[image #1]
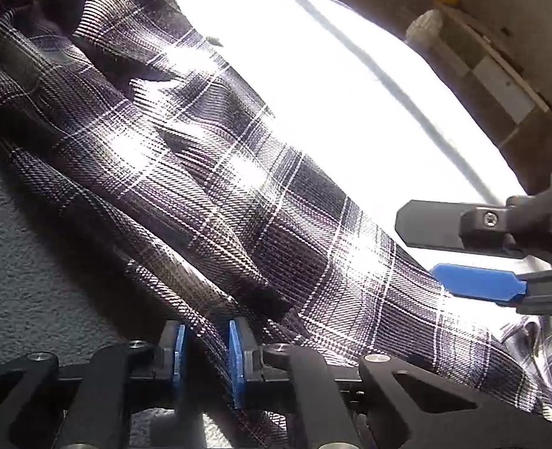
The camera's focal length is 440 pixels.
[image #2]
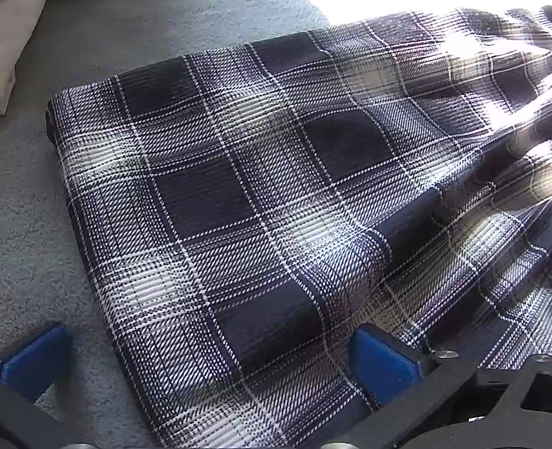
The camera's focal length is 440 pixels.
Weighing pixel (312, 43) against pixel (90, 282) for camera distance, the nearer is pixel (90, 282).
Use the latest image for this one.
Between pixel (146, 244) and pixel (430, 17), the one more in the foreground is pixel (146, 244).
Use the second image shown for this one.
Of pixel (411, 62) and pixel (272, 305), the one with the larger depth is pixel (411, 62).
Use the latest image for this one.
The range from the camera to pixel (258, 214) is 0.163 m.
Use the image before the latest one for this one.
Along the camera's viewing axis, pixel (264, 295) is 0.155 m out.
